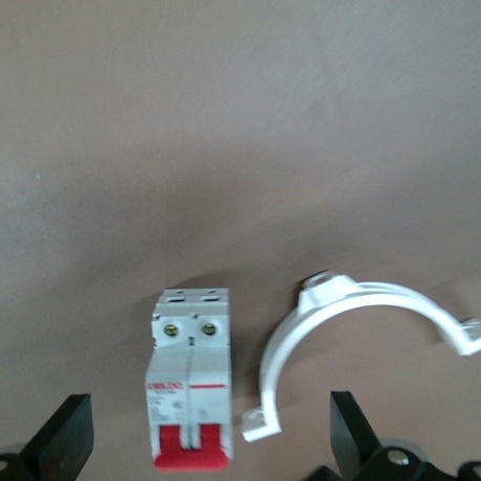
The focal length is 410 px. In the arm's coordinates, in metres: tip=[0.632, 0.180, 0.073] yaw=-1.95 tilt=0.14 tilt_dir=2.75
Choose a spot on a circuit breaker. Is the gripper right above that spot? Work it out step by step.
Circuit breaker: pixel (187, 381)
Spot straight below the gripper: (212, 385)
Offset right in the picture ≈ -0.011 m
Offset up in the picture ≈ 0.002 m
Picture right, in the arm's axes = (cos(yaw), sin(yaw)) = (cos(-1.95), sin(-1.95)) = (-0.370, -0.929)
Picture up, in the arm's axes = (-sin(yaw), cos(yaw)) = (0.929, -0.370)
Move = offset right * picture right + offset up * picture up = -0.011 * (-0.370, -0.929) + 0.002 * (0.929, -0.370) = (0.006, 0.009) m
New position = tip + move = (0.632, 0.180) + (0.006, 0.009) = (0.638, 0.189) m
Distance to move = sqrt(0.006^2 + 0.009^2) = 0.011 m
Lined up (within 0.02 m)? 0.011 < 0.02, so yes
